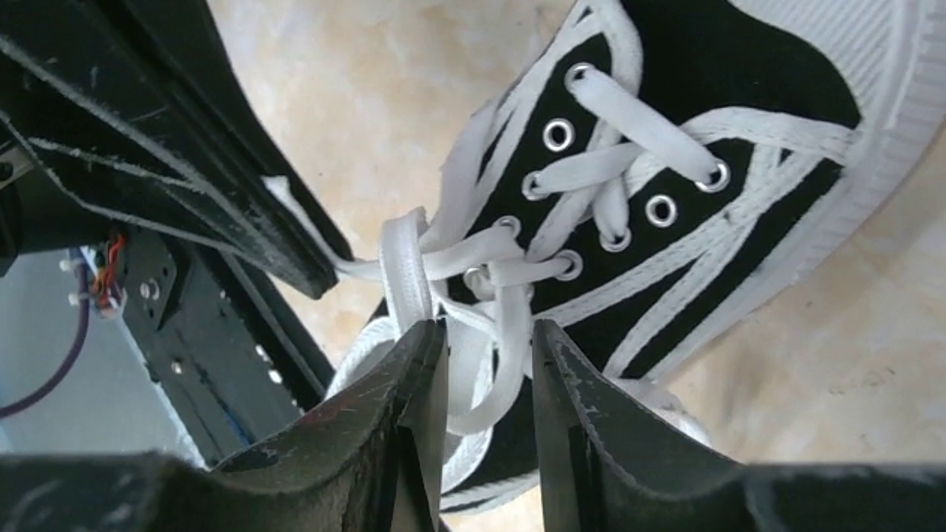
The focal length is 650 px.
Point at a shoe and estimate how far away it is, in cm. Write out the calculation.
Location: (711, 128)
Endpoints: (545, 51), (800, 276)
Span in the image = sqrt((800 - 545)**2 + (276 - 51)**2) = 340 px
Physical span ~ 9.0 cm
Distance from the camera = focal length * physical span / span in the image = 650 * 9.0 / 340 = 17.2 cm
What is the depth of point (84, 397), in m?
0.54
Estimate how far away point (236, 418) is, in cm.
39.9
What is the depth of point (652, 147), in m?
0.16
